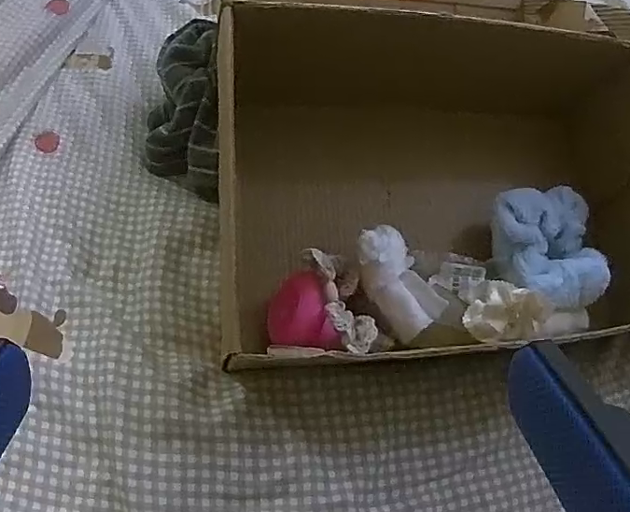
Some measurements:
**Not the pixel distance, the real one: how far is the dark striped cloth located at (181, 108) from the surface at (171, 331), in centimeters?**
Somewhere around 15.9 cm.

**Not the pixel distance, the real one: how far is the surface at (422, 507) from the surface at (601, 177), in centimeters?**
Somewhere around 27.1 cm.

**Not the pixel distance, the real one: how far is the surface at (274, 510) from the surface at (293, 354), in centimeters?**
Somewhere around 9.2 cm.

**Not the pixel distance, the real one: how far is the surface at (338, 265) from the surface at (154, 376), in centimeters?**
Somewhere around 11.8 cm.

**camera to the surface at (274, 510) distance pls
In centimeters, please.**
It's about 27.1 cm away.

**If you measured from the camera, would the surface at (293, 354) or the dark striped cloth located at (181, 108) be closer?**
The surface at (293, 354).

